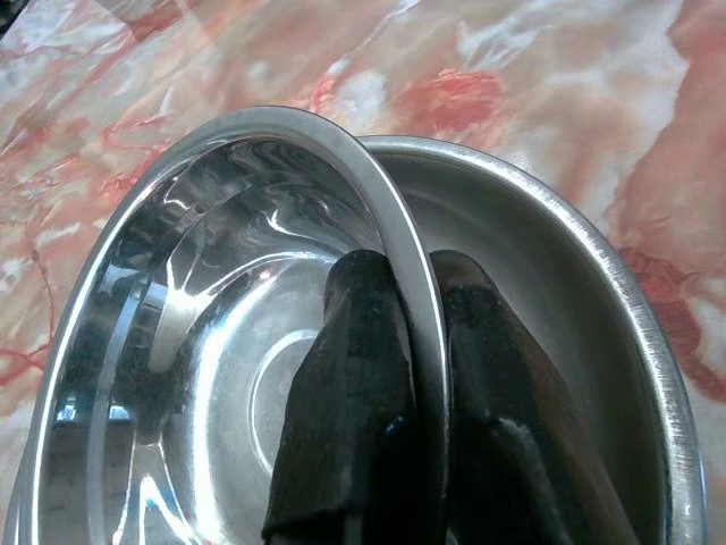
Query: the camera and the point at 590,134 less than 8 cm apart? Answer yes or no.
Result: no
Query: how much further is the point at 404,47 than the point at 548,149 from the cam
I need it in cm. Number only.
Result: 6.2
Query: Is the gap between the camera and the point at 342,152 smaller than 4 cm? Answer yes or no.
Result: no
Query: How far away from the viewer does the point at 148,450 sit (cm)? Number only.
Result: 15.2
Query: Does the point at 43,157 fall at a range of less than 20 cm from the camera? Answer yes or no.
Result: no
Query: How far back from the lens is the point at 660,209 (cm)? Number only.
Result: 13.2
